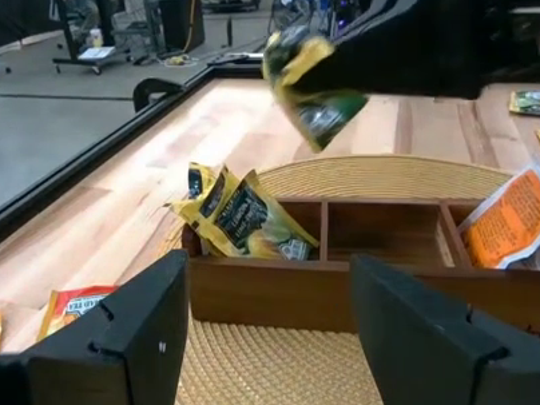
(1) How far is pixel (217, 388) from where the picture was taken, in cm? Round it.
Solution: about 22 cm
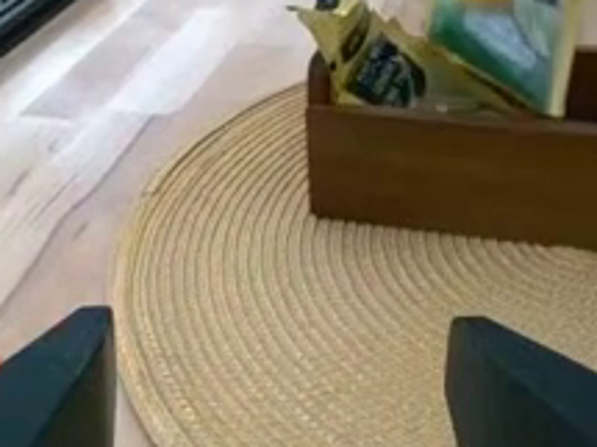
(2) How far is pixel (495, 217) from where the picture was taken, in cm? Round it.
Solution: about 35 cm
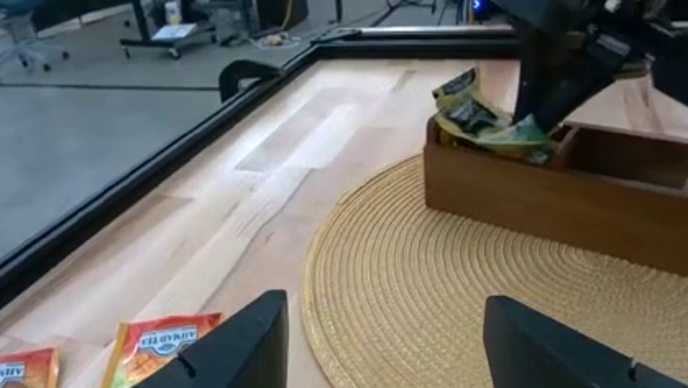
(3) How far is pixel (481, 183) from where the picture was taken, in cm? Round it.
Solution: about 35 cm
